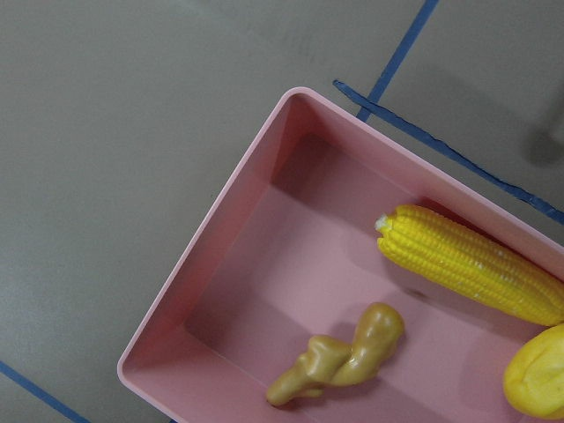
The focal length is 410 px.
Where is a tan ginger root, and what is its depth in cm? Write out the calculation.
Position in the image: (331, 361)
Edge pixels: (266, 398), (403, 323)
Span in the image = sqrt((403 - 266)**2 + (398 - 323)**2) = 156 px
Real span ~ 13.3 cm
Depth = focal length * real span / span in the image = 410 * 13.3 / 156 = 35.0 cm
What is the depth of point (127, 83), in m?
0.382
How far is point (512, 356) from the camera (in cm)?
35.3
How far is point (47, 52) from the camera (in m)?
0.389
